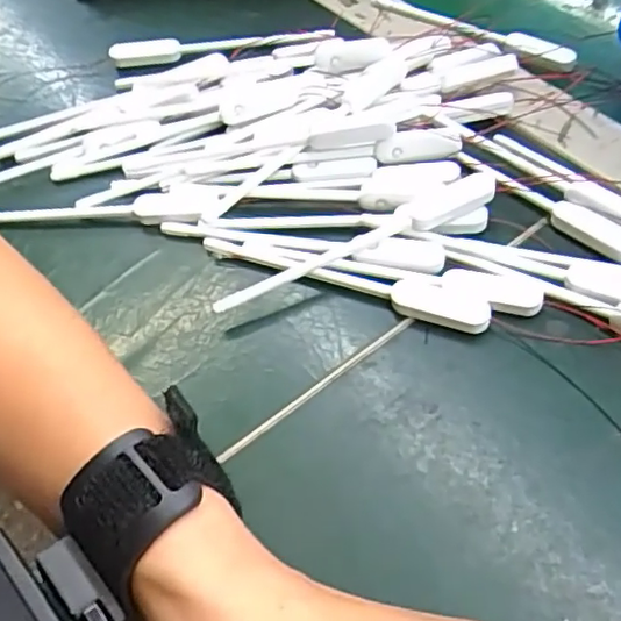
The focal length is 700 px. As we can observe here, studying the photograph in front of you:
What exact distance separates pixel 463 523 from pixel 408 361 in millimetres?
74

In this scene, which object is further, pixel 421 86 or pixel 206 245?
pixel 421 86

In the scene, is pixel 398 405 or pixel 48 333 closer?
pixel 48 333

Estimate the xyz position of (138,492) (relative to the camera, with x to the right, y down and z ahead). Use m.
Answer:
(-0.049, 0.052, 0.208)

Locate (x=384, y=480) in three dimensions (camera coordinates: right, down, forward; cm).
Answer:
(3.0, 6.7, 28.1)

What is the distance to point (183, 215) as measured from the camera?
36.6cm

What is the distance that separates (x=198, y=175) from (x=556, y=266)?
19.1 centimetres

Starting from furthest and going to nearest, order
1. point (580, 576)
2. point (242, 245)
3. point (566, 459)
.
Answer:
point (242, 245)
point (566, 459)
point (580, 576)

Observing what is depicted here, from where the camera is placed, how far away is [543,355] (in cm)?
30.2

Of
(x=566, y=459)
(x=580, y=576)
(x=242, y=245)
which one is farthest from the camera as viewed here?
(x=242, y=245)

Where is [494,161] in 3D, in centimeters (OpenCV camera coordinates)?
(9.7, -7.9, 36.3)

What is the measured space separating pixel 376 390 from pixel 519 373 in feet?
0.203

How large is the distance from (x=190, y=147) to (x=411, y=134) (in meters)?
0.124

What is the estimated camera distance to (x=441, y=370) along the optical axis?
1.006 feet

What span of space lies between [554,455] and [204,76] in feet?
0.944

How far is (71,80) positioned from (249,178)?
0.555 ft

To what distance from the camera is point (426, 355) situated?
31.2 centimetres

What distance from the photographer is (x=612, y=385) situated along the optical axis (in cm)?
28.9

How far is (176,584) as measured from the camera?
7.61 inches

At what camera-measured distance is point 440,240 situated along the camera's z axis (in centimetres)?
33.4

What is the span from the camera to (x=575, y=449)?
0.277 metres

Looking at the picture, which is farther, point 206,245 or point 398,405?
point 206,245

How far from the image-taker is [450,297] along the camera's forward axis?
1.036 feet
